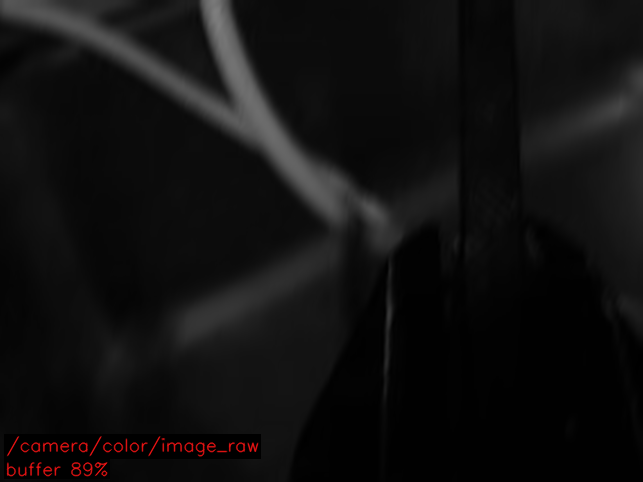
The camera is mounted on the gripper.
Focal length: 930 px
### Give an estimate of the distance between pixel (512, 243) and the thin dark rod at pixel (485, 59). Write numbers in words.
two centimetres

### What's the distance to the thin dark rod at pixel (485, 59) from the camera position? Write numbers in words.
ten centimetres

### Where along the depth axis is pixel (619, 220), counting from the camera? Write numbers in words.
fifty-four centimetres

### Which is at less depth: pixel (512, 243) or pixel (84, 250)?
pixel (512, 243)

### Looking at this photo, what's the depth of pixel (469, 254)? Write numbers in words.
nine centimetres

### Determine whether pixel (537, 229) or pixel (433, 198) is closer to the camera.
pixel (537, 229)

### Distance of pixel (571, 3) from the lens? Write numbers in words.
fifty-four centimetres

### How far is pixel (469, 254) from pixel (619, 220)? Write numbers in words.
forty-eight centimetres

